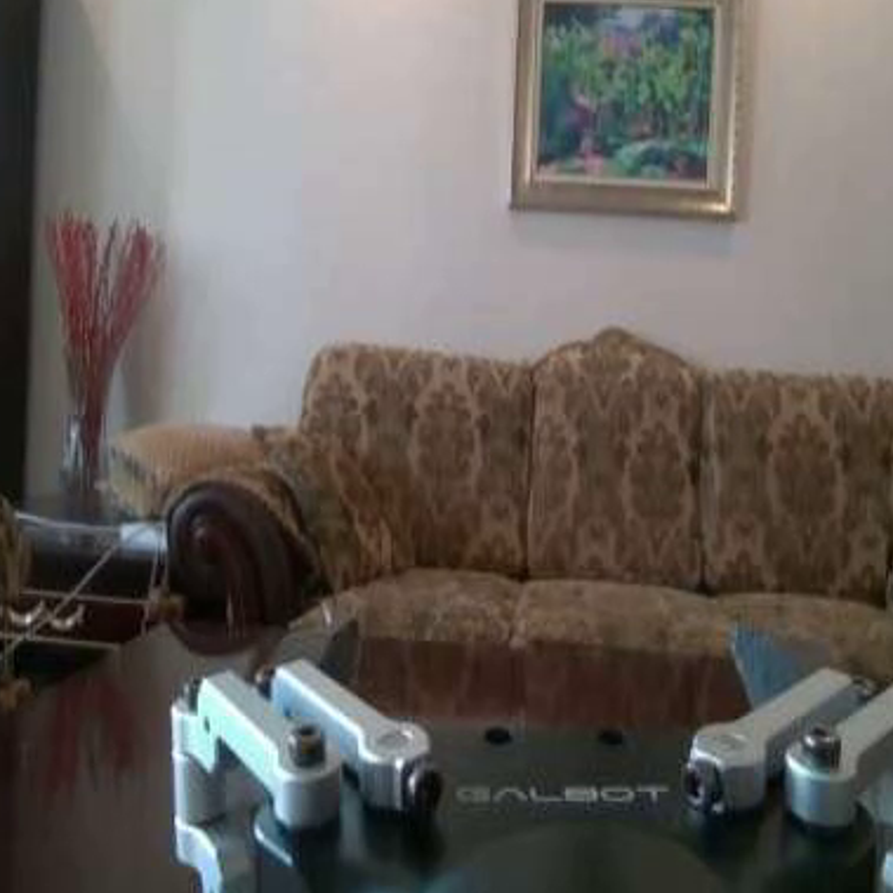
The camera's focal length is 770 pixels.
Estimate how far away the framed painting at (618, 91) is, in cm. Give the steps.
Physical size ≈ 79.8 cm
Edges: (518, 88), (741, 96)
Size in pixels = √((741 - 518)² + (96 - 88)²) = 223 px
Distance = focal length × physical size / size in pixels = 770 × 79.8 / 223 = 275.5 cm
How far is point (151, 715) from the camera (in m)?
1.038
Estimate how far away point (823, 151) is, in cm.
272.4
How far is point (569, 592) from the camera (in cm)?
210.6
